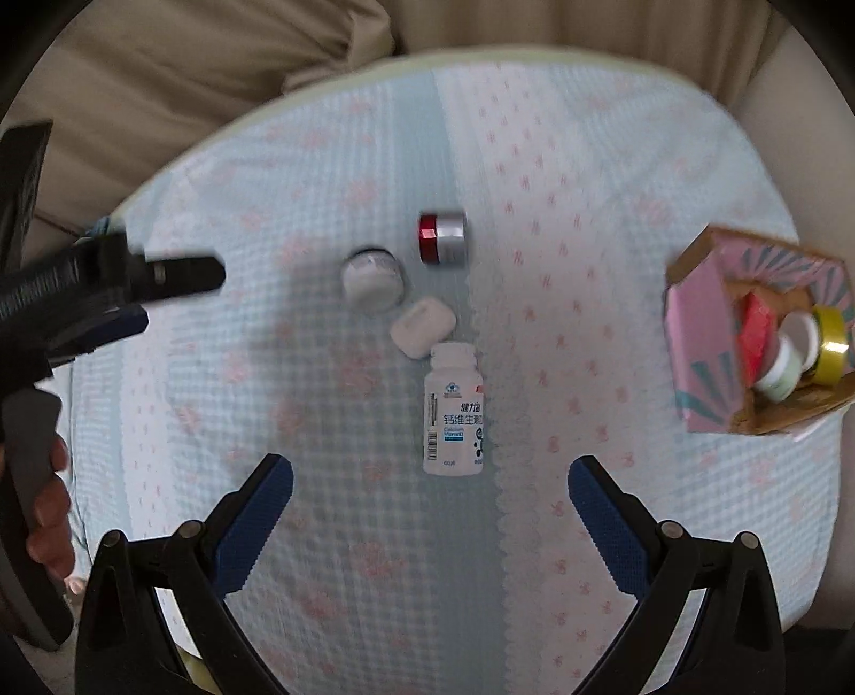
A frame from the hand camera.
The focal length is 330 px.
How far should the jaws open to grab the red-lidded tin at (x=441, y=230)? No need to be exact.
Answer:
0.04 m
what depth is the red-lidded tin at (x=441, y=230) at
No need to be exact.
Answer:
0.26 m
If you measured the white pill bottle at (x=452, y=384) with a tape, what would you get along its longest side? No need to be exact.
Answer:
0.10 m
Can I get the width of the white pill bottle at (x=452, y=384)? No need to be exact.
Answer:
0.04 m
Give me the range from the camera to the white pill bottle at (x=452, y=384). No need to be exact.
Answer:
0.24 m
